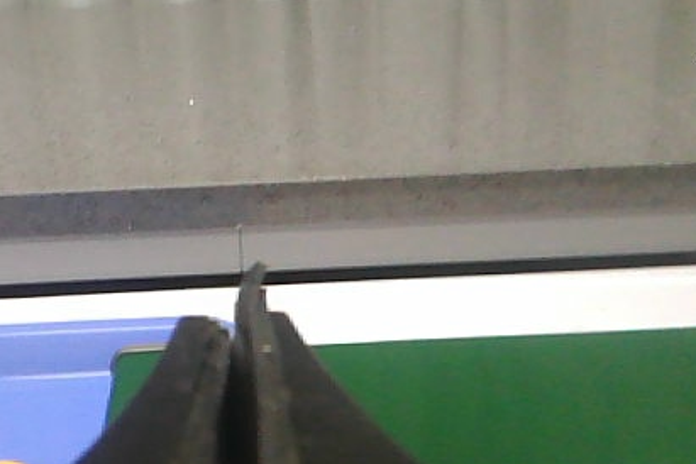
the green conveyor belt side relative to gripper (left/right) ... right
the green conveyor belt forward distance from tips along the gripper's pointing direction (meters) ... 0.233
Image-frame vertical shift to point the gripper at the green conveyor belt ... down
